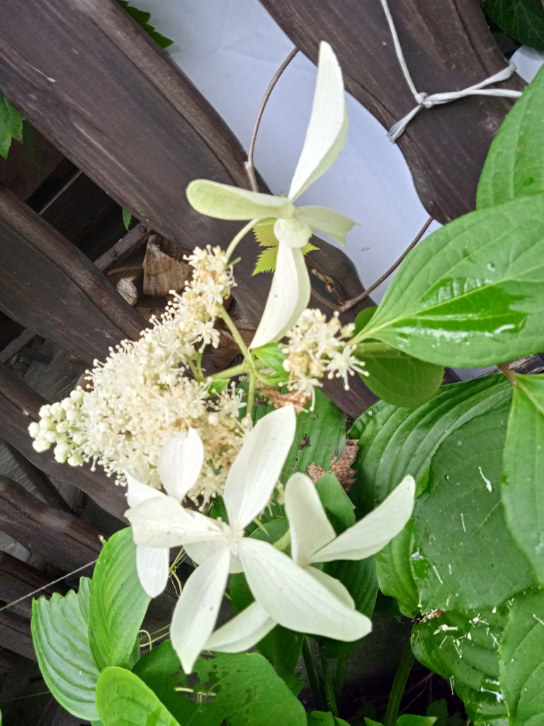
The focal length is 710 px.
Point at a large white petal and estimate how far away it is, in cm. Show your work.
Pixel: (322, 124)
Opposite edges: (295, 198), (329, 46)
Apparent size = √((329 − 295)² + (198 − 46)²) = 156 px
True size ≈ 3.6 cm
Depth = focal length × true size / apparent size = 710 × 3.6 / 156 = 16.4 cm
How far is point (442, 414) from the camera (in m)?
0.272
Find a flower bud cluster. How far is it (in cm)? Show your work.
Pixel: (153, 393)
Opposite edges: (94, 464), (231, 273)
Apparent size = √((231 − 94)² + (464 − 273)²) = 235 px
True size ≈ 6.5 cm
Depth = focal length × true size / apparent size = 710 × 6.5 / 235 = 19.6 cm
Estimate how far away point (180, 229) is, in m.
0.336
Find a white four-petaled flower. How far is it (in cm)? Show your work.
Pixel: (285, 208)
Opposite edges: (252, 345), (329, 45)
Apparent size = √((329 − 252)² + (345 − 45)²) = 310 px
True size ≈ 7.6 cm
Depth = focal length × true size / apparent size = 710 × 7.6 / 310 = 17.4 cm
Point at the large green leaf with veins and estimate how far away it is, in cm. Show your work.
Pixel: (466, 523)
Opposite edges: (462, 610), (472, 419)
Apparent size = √((472 − 462)² + (610 − 419)²) = 191 px
True size ≈ 6.2 cm
Depth = focal length × true size / apparent size = 710 × 6.2 / 191 = 23.0 cm
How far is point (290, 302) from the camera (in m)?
0.181
